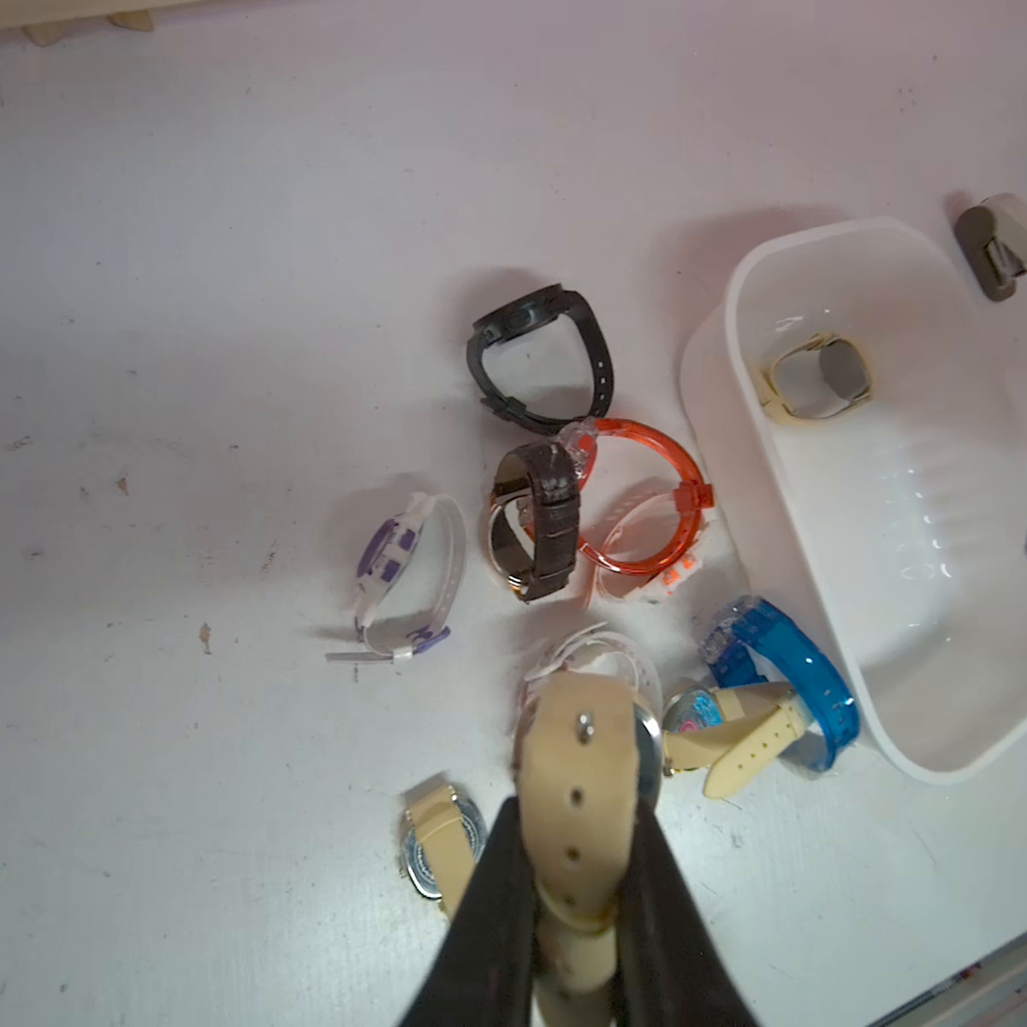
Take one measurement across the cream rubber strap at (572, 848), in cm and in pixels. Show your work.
True size ~ 1.3 cm
Opposite edges: (524, 848), (629, 850)
Size in pixels = sqrt((629 - 524)**2 + (850 - 848)**2) = 105 px
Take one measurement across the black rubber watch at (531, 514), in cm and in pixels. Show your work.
True size ~ 6.7 cm
Opposite edges: (531, 443), (531, 601)
Size in pixels = 601 - 443 = 158 px
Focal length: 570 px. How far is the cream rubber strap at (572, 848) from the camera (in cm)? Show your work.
Depth = focal length * true size / size in pixels = 570 * 1.3 / 105 = 7.1 cm
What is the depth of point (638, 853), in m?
0.078
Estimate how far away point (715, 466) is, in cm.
30.0
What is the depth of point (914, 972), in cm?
30.4
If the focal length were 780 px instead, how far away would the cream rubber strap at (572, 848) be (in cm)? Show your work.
Depth = focal length * true size / size in pixels = 780 * 1.3 / 105 = 9.7 cm
